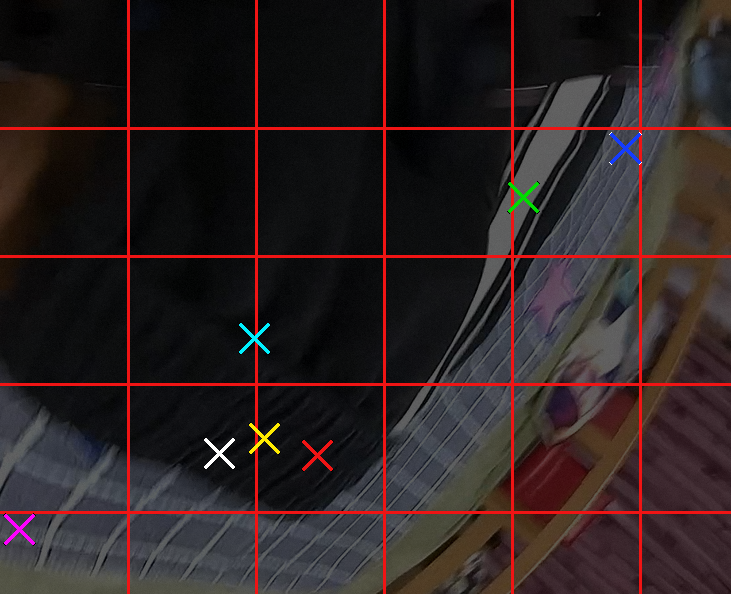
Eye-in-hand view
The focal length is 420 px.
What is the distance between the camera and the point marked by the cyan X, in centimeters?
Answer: 9.5 centimeters
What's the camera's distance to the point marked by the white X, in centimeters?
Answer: 10.4 centimeters
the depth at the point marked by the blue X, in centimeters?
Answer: 44.2 centimeters
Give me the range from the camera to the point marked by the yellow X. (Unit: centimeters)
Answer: 10.8 centimeters
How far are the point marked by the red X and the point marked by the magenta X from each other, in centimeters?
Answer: 14.3 centimeters
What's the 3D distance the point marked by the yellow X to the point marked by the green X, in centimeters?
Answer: 18.3 centimeters
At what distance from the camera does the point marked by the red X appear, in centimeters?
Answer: 12.1 centimeters
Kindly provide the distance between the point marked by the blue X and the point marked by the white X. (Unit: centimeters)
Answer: 56.2 centimeters
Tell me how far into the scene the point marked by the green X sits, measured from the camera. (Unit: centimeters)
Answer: 21.5 centimeters
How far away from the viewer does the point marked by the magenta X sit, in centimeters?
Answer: 11.2 centimeters
